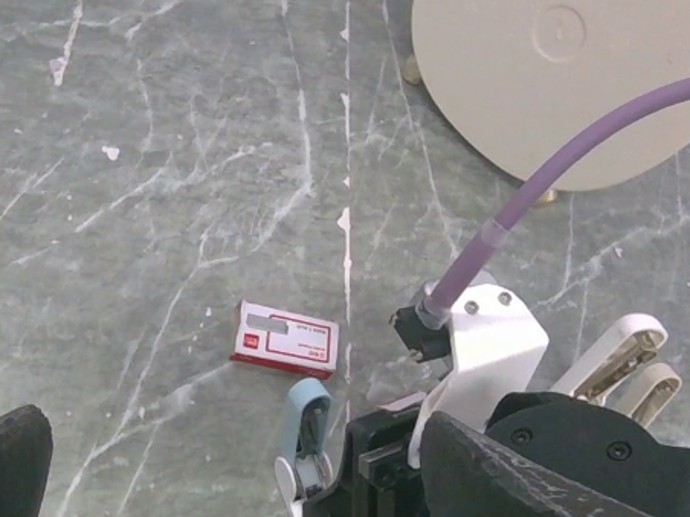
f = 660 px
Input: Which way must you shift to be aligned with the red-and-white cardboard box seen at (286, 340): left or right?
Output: right
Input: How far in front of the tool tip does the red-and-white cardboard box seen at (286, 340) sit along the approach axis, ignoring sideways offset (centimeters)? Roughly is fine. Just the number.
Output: 19
